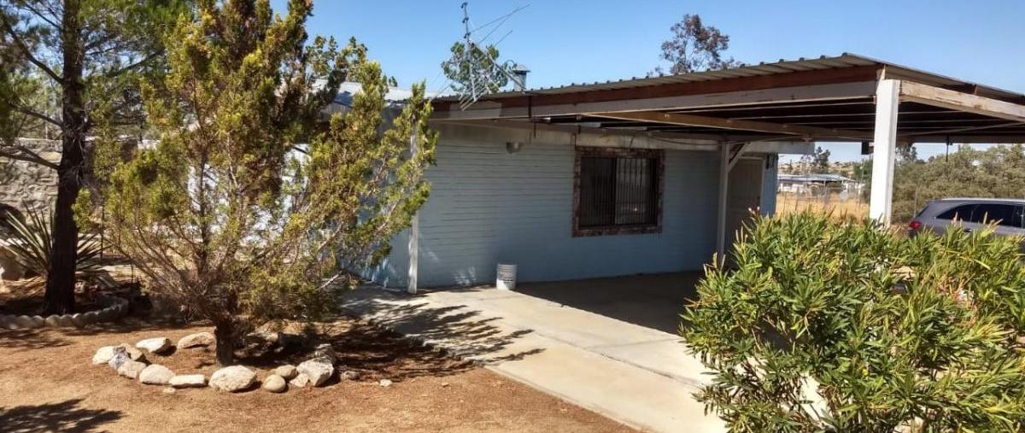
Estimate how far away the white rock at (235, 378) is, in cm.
547.7
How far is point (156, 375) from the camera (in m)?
5.559
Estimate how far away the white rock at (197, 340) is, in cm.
676.2
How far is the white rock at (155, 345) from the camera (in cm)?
647.3
